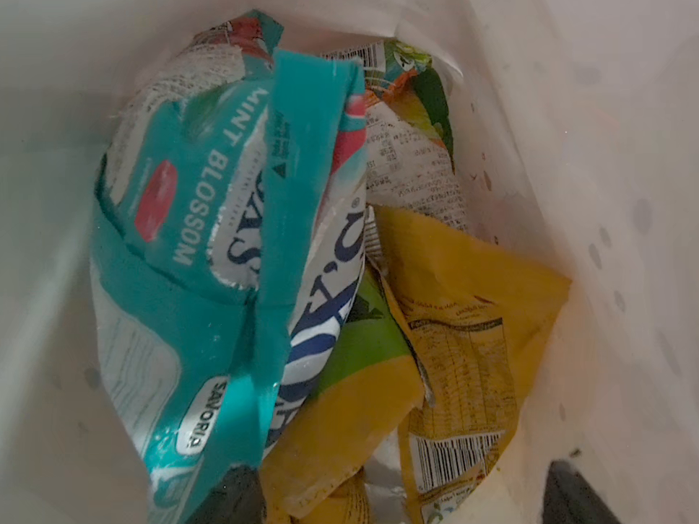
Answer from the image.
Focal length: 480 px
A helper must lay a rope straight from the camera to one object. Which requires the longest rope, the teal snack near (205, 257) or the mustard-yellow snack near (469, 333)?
The mustard-yellow snack.

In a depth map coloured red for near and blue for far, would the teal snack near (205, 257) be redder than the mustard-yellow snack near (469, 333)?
Yes.

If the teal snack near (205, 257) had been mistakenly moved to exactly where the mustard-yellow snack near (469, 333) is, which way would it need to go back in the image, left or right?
Left.

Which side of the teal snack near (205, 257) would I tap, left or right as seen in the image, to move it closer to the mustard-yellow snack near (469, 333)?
Left.

